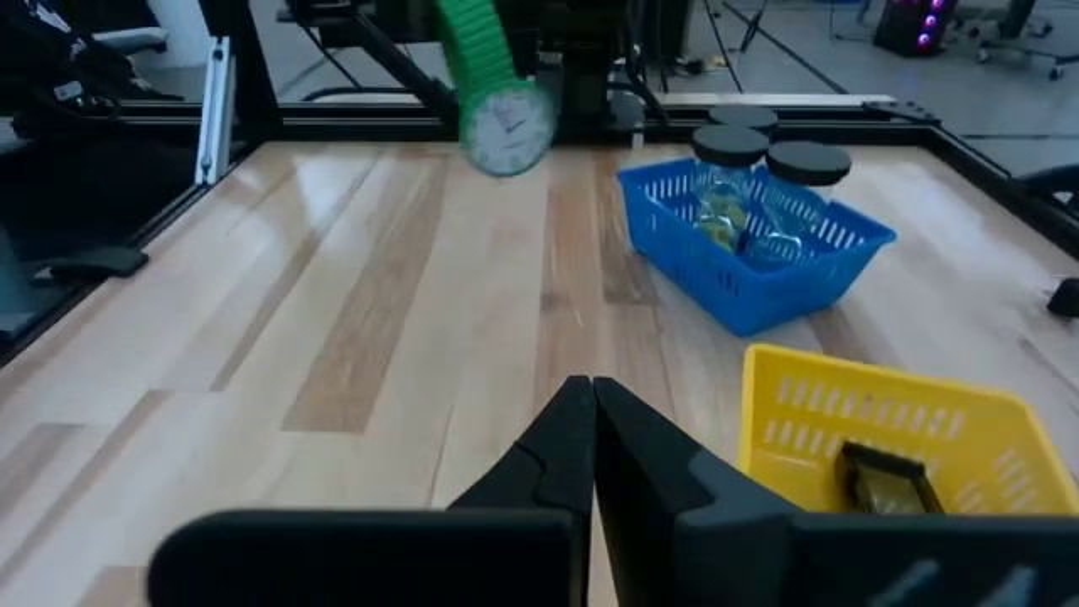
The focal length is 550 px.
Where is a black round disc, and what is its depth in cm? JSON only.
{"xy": [729, 145], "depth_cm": 33.1}
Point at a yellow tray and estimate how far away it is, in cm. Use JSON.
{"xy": [821, 402], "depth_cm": 25.2}
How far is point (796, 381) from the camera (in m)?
0.251
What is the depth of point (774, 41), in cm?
406.5
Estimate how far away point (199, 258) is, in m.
0.421
